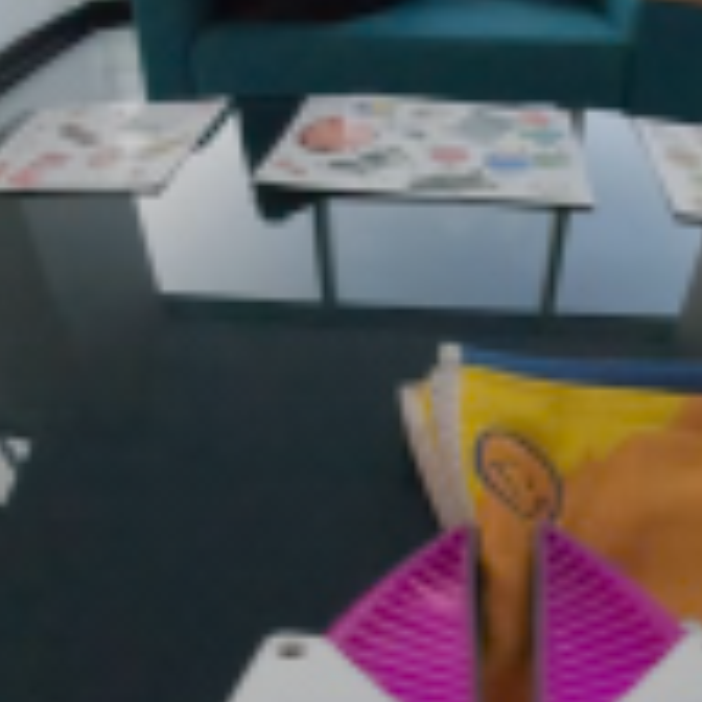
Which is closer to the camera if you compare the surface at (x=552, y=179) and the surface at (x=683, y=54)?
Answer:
surface at (x=552, y=179)
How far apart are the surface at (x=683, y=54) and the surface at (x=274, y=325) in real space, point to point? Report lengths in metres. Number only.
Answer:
0.690
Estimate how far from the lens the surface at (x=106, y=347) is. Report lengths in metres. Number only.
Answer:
0.293
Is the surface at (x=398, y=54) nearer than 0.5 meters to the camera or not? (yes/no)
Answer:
No
